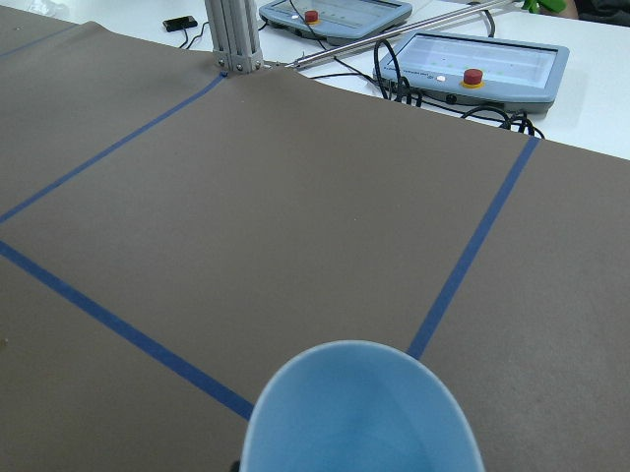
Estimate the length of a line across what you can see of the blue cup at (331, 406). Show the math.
Real size: about 5.9 cm
Endpoints: (256, 406), (458, 406)
Size in the image = 458 - 256 = 202 px
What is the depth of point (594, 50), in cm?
85.5
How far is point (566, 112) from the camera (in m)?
0.704
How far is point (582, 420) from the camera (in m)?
0.271
